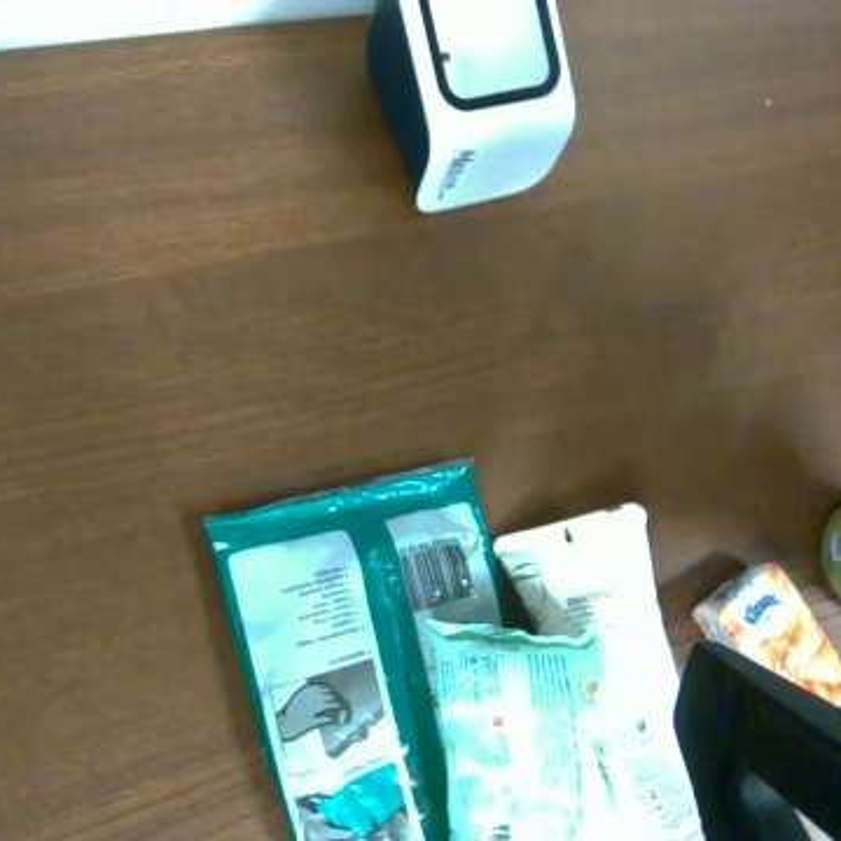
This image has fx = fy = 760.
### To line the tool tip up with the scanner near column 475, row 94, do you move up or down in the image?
Up.

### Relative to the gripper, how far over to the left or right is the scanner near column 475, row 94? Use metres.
Right 0.086 m.

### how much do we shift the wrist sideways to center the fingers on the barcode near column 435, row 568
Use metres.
Right 0.063 m.

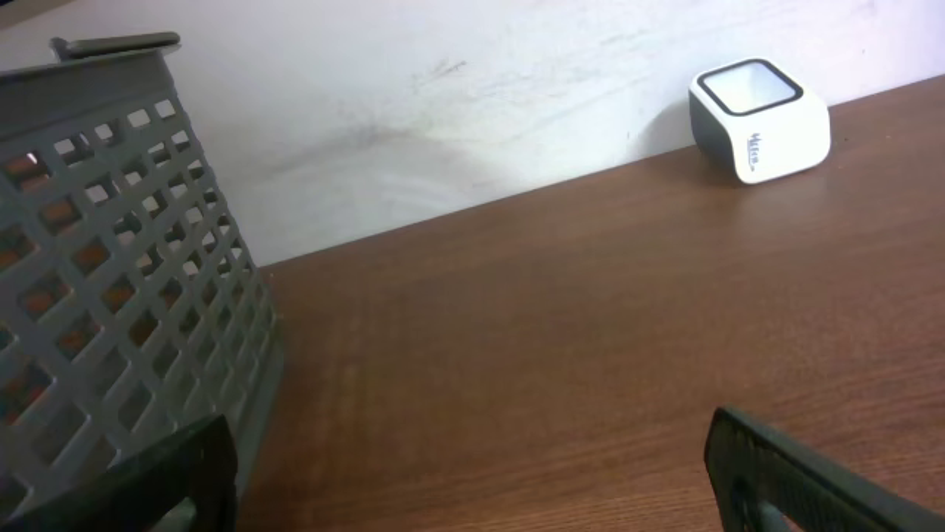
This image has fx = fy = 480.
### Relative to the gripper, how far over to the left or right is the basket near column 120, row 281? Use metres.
Left 0.201 m.

